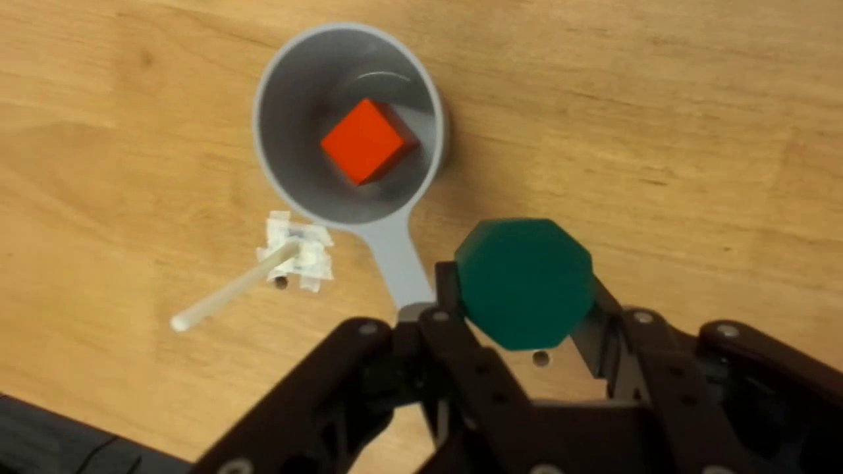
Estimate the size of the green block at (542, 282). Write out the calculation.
Actual size ≈ 4.0 cm
Opposite edges: (460, 287), (593, 280)
Size in the image = √((593 - 460)² + (287 - 280)²) = 133 px
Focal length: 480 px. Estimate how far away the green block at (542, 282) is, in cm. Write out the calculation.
Distance from the camera = focal length × actual size / size in the image = 480 × 4.0 / 133 = 14.4 cm
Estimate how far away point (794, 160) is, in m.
0.223
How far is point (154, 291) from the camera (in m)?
0.318
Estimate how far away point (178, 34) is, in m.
0.276
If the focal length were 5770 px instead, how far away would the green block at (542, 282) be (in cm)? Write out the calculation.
Distance from the camera = focal length × actual size / size in the image = 5770 × 4.0 / 133 = 173.5 cm
